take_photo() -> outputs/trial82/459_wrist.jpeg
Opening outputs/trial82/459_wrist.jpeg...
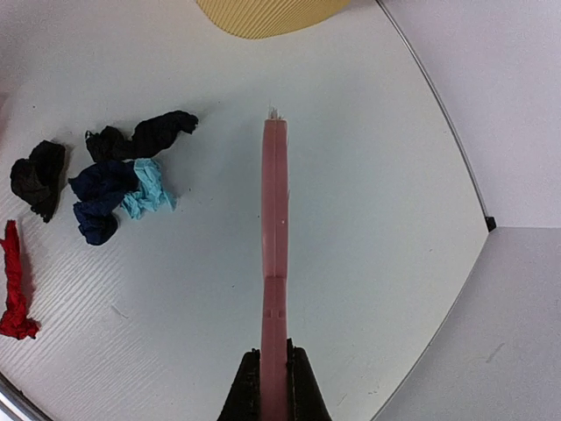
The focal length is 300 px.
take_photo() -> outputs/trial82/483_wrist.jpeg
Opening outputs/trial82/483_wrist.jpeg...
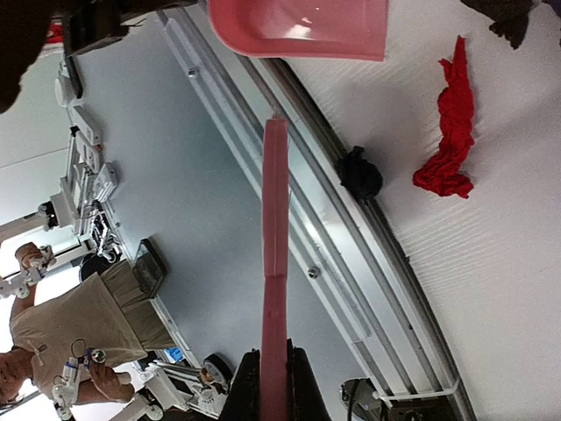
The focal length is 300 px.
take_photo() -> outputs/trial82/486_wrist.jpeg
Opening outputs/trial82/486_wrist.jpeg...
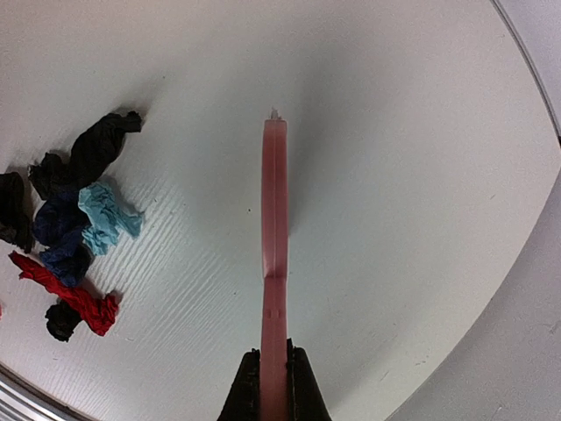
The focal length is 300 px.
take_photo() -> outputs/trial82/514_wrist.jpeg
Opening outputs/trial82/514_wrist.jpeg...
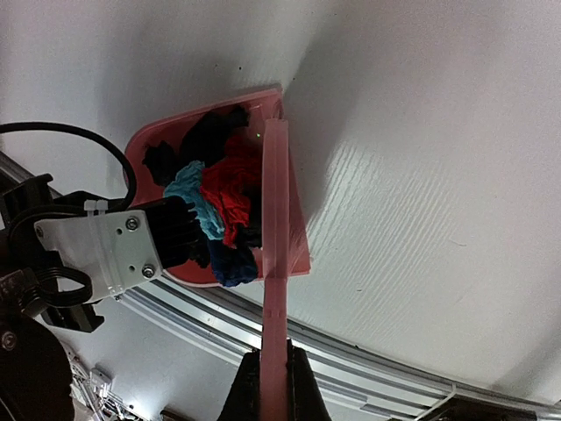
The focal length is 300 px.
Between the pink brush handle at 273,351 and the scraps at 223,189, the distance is 12.3 centimetres.
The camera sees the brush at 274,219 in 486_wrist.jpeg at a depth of 11.2 centimetres.
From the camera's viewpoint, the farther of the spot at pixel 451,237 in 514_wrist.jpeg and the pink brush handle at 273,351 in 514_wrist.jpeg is the spot at pixel 451,237 in 514_wrist.jpeg.
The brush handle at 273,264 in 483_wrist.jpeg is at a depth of 11.0 centimetres.
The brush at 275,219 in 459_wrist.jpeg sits 11.1 centimetres from the camera.
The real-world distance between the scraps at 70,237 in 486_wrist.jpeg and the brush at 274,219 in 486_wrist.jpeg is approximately 16.9 centimetres.
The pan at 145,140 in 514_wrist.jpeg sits 20.7 centimetres from the camera.
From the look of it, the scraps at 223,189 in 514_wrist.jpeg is 18.8 centimetres from the camera.
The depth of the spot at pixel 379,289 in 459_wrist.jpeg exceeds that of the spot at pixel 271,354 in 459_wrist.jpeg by 29.7 centimetres.
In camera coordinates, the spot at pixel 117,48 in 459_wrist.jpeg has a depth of 23.9 centimetres.
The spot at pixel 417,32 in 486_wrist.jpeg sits 23.7 centimetres from the camera.
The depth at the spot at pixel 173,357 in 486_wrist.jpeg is 25.1 centimetres.
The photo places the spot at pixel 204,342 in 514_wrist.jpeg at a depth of 32.0 centimetres.
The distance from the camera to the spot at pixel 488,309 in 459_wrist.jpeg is 43.0 centimetres.
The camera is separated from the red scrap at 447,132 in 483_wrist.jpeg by 17.3 centimetres.
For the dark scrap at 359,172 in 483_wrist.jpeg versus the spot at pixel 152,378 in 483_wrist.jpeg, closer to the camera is the dark scrap at 359,172 in 483_wrist.jpeg.
